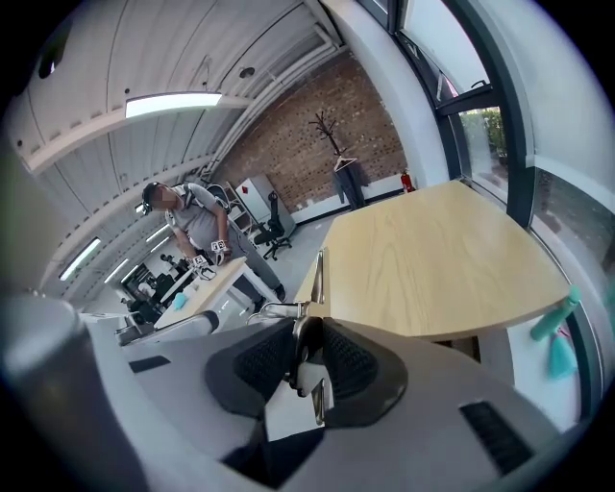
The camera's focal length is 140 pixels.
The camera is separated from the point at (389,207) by 0.583 meters.
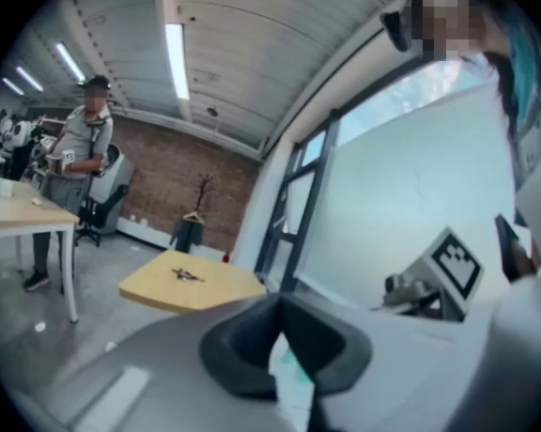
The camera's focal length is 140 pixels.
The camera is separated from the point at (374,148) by 0.894 meters.
